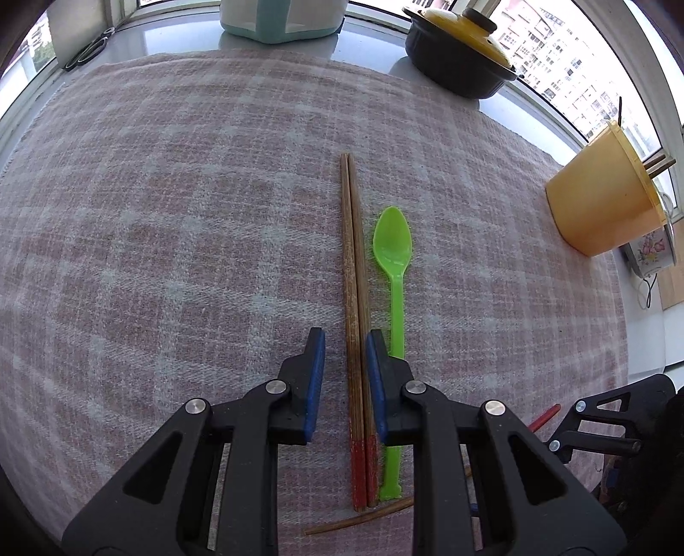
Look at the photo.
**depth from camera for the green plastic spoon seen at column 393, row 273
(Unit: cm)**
14.7 cm

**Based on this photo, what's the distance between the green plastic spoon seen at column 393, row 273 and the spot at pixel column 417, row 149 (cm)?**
11.7 cm

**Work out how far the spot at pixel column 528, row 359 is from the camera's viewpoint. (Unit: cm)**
16.1 cm

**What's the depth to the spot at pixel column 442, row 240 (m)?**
0.171 m

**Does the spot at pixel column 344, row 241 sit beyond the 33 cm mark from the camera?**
no

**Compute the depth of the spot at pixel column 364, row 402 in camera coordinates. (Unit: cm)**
12.2 cm

